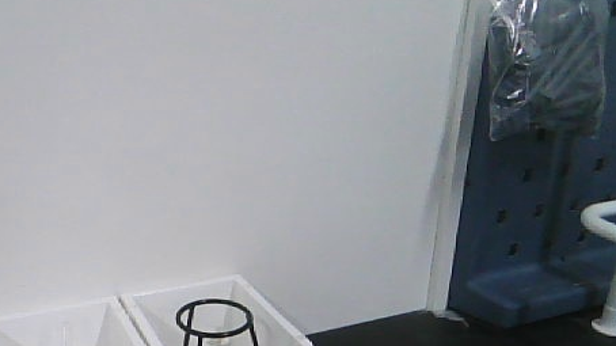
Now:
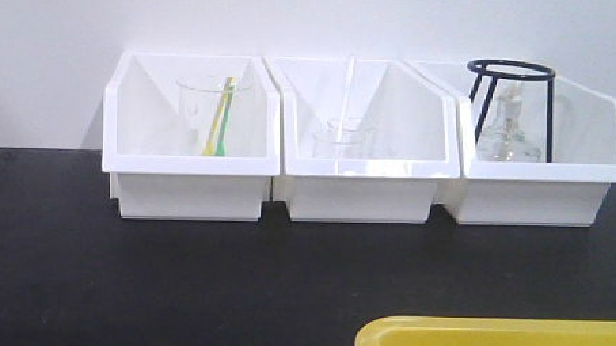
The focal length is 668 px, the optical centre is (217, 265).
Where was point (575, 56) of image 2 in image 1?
[272, 260]
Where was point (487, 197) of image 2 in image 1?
out of view
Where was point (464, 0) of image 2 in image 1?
[165, 236]
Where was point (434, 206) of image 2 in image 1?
out of view
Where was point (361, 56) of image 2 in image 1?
[80, 299]
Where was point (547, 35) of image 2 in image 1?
[245, 249]
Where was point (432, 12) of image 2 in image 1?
[138, 251]
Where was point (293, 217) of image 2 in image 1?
out of view
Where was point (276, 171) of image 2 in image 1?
out of view
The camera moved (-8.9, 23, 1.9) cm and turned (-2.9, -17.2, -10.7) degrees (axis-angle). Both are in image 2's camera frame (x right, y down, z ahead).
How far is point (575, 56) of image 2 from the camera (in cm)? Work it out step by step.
In image 1: (272, 260)
Lens distortion: small
Without the rotation = (272, 260) rotated by (2.9, 17.2, 10.7) degrees = (488, 255)
Parallax in y = 255 - 56 = 199 px
Pixels from centre = 255 - 265 = -10 px
Depth = (focal length · move down - pixels from centre · move ahead) / parallax = (668 · 23 - (-10) · 1.9) / 199 = (15364 - (-19)) / 199 = 15383 / 199 = 77.3 cm
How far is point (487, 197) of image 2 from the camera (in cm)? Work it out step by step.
In image 1: out of view, so can't triangulate
Depth by eye ≈ 61.7 cm
